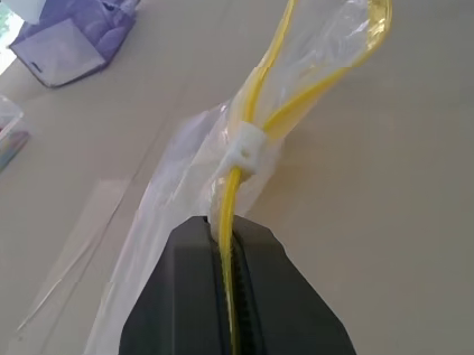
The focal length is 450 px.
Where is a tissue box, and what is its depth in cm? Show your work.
Position in the image: (86, 21)
Opposite edges: (42, 10), (113, 56)
Span in pixels = sqrt((113 - 42)^2 + (56 - 10)^2) = 85 px
Physical span: about 8.0 cm
Depth = focal length * physical span / span in pixels = 450 * 8.0 / 85 = 42.4 cm
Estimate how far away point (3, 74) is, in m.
0.643
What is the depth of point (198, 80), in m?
0.329
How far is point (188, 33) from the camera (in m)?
0.394
